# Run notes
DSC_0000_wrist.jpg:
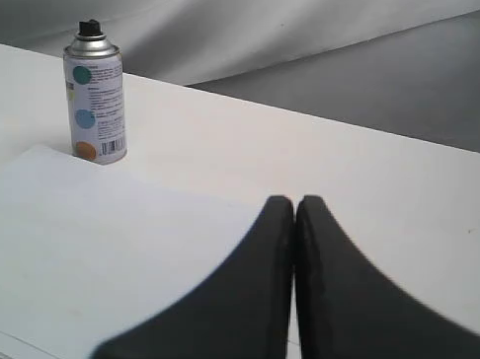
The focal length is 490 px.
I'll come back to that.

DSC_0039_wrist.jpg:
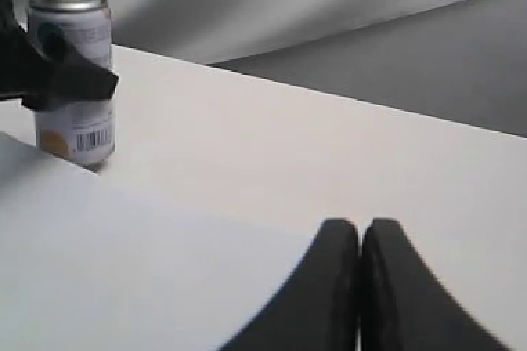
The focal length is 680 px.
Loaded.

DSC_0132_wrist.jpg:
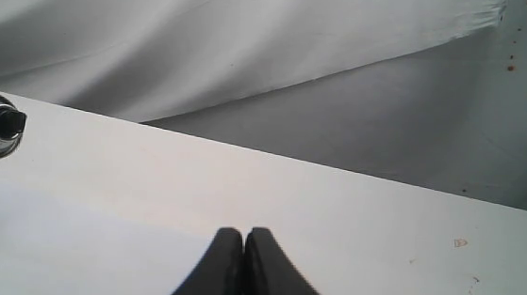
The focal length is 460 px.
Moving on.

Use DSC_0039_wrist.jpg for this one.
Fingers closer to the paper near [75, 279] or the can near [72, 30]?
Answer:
That's the paper.
